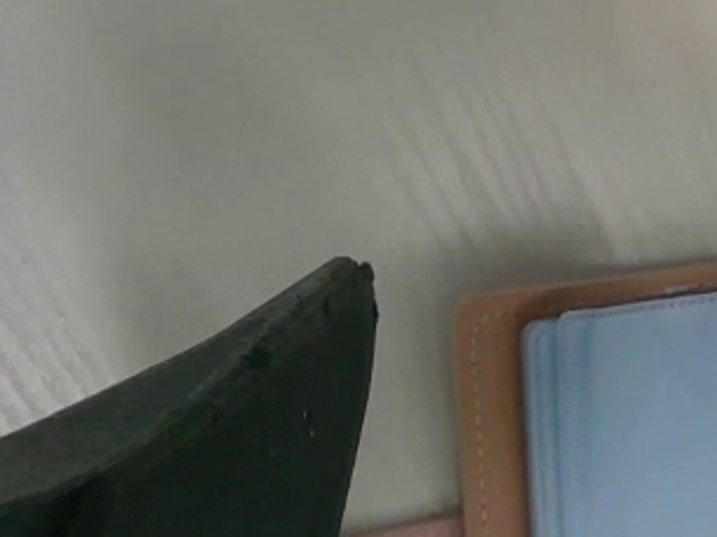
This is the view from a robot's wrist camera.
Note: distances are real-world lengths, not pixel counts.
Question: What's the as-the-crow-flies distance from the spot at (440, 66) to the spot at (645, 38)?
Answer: 4.2 cm

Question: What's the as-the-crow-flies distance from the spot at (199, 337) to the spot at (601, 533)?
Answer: 8.1 cm

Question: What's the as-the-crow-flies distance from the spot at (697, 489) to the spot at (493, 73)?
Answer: 8.9 cm

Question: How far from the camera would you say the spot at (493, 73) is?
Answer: 18.9 cm

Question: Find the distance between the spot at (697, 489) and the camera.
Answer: 19.1 cm

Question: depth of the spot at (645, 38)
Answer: 19.2 cm

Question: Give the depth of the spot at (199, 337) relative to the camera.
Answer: 18.7 cm

